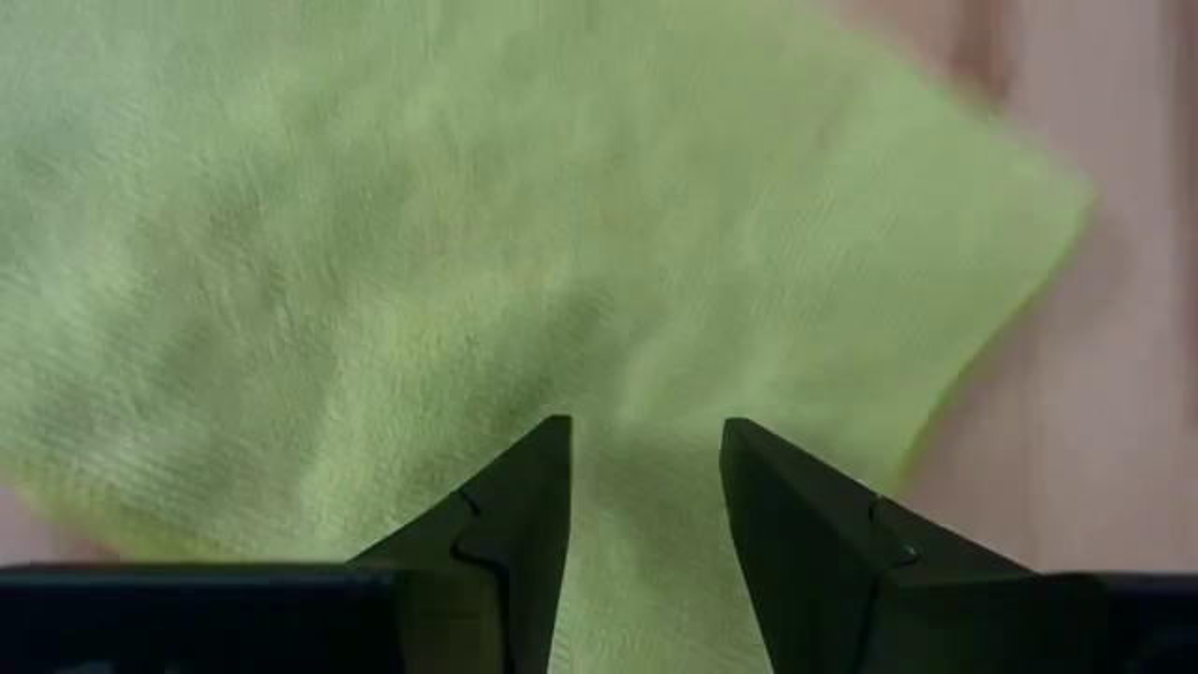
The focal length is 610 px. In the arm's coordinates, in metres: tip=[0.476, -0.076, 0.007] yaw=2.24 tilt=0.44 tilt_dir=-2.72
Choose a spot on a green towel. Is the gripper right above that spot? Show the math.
Green towel: at (401, 223)
Going straight down, the gripper lands at: (642, 440)
Gap right in the picture ≈ -0.049 m
Gap up in the picture ≈ 0.044 m
Picture right, in the arm's axes = (cos(yaw), sin(yaw)) = (cos(2.24), sin(2.24)) = (-0.620, 0.784)
Picture up, in the arm's axes = (-sin(yaw), cos(yaw)) = (-0.784, -0.620)
Move = gap right × picture right + gap up × picture up = -0.049 × (-0.620, 0.784) + 0.044 × (-0.784, -0.620) = (-0.004, -0.066) m
Goal = tip + move = (0.476, -0.076) + (-0.004, -0.066) = (0.472, -0.142) m
Distance to move = √((-0.004)² + (-0.066)²) = 0.066 m
Lined up (within 0.02 m)? 0.066 ≥ 0.02, so no
